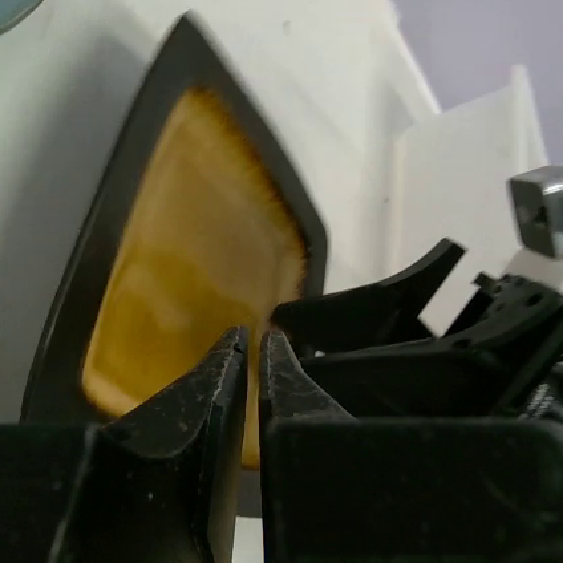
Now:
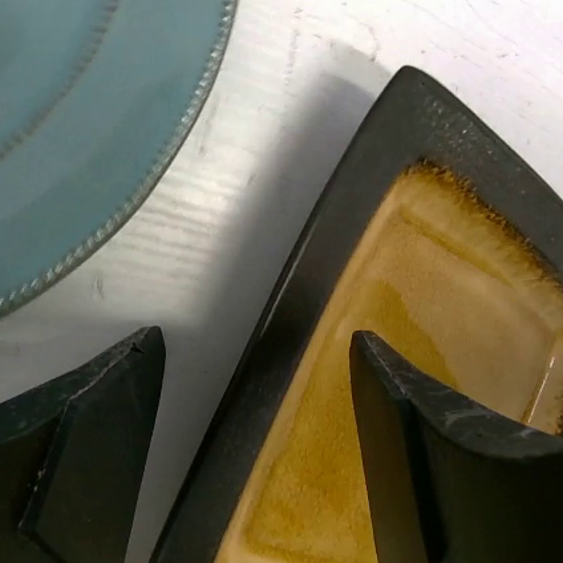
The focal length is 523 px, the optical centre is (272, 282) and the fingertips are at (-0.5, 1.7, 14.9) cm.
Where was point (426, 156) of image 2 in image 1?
[201, 79]
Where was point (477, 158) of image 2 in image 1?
[232, 93]
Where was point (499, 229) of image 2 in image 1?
[248, 151]
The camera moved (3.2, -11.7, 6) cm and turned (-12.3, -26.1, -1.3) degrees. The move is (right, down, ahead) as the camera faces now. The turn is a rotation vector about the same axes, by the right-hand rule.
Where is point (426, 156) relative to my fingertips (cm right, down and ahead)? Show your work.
In image 1: (201, 79)
Lens distortion: small
Without the rotation = (201, 79) rotated by (12.3, 26.1, 1.3) degrees = (460, -79)
Disparity in y = -79 - 156 = -235 px
Pixels from centre = -79 - 282 = -361 px
Depth = (focal length × move down - pixels from centre × move ahead) / disparity = (523 × (-11.7) - (-361) × 6) / (-235) = (-6119.1 - (-2166)) / (-235) = -3953.1 / (-235) = 16.8 cm
Right of the camera = (x - centre x) × depth / focal length = (426 - 272) × 16.8 / 523 = 4.9 cm
Down from the camera = (y - centre y) × depth / focal length = (156 - 282) × 16.8 / 523 = -4.0 cm
From the fingertips = (right, down, depth) - fingertips = (4.9, -4.0, 16.8) - (-0.5, 1.7, 14.9) = (5.4, -5.7, 1.9) cm
If I closed now, would that point be between the fingertips? no
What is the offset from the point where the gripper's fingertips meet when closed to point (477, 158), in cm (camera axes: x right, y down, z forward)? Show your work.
In image 1: (232, 93)
Lens distortion: small
Without the rotation = (232, 93) rotated by (12.3, 26.1, 1.3) degrees = (499, -69)
Disparity in y = -69 - 158 = -227 px
Pixels from centre = -69 - 282 = -351 px
Depth = (focal length × move down - pixels from centre × move ahead) / disparity = (523 × (-11.7) - (-351) × 6) / (-227) = (-6119.1 - (-2106)) / (-227) = -4013.1 / (-227) = 17.7 cm
Right of the camera = (x - centre x) × depth / focal length = (477 - 272) × 17.7 / 523 = 6.9 cm
Down from the camera = (y - centre y) × depth / focal length = (158 - 282) × 17.7 / 523 = -4.2 cm
From the fingertips = (right, down, depth) - fingertips = (6.9, -4.2, 17.7) - (-0.5, 1.7, 14.9) = (7.4, -5.9, 2.8) cm
If I closed now, would that point be between the fingertips? no
